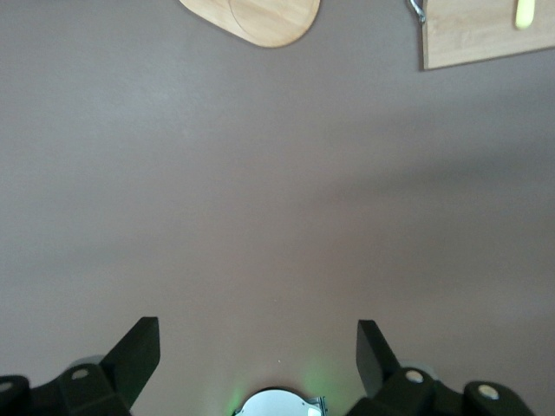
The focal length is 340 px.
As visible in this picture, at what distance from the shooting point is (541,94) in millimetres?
511

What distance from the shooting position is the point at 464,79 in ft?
1.656

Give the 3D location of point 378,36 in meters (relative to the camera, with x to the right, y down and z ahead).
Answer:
(0.144, -0.256, 0.488)

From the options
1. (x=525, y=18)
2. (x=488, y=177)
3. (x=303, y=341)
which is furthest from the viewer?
(x=303, y=341)

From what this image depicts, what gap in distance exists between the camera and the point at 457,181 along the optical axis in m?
0.552

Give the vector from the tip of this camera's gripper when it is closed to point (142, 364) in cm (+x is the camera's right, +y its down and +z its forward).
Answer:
(-4.5, -0.1, -3.0)

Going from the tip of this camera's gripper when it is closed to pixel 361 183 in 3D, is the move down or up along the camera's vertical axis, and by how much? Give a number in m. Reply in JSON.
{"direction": "up", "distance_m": 0.109}

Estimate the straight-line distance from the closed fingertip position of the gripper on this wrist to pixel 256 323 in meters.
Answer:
0.498

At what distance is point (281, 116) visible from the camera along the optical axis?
52.3cm

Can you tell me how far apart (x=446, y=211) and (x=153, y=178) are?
1.617 feet

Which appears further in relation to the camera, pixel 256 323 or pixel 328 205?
pixel 256 323

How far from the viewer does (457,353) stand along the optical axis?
2.150ft

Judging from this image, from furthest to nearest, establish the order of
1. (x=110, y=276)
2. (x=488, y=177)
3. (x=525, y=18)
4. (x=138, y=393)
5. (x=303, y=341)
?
(x=303, y=341), (x=110, y=276), (x=488, y=177), (x=525, y=18), (x=138, y=393)

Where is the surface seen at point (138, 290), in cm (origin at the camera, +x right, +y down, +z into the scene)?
(-26.1, 14.6, 61.6)

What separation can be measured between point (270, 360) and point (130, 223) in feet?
1.229

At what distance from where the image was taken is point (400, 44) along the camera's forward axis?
1.609 feet

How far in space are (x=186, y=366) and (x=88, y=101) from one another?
0.516m

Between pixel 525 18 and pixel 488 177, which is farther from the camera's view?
pixel 488 177

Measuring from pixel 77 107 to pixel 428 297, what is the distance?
679mm

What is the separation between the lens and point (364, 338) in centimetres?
13.5

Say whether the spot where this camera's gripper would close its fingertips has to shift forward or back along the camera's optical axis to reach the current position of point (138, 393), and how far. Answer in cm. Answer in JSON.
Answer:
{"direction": "back", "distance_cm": 3.7}

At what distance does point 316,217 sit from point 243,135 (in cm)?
18.3

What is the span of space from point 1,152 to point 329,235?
1.820ft

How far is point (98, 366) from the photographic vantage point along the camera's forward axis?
0.364ft

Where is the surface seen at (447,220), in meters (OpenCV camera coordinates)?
(0.287, 0.015, 0.572)

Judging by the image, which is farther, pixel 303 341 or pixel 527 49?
pixel 303 341

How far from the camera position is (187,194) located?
56.0cm
